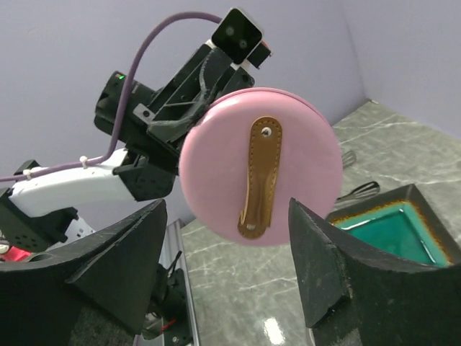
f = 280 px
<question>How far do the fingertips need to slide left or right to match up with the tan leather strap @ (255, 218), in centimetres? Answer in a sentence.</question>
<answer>Measured left/right from the fingertips, the tan leather strap @ (255, 218) sits 1.8 cm to the right.</answer>
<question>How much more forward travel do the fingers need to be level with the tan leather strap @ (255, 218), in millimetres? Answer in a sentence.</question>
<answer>The gripper's remaining advance to be level with the tan leather strap @ (255, 218) is 13 mm.</answer>
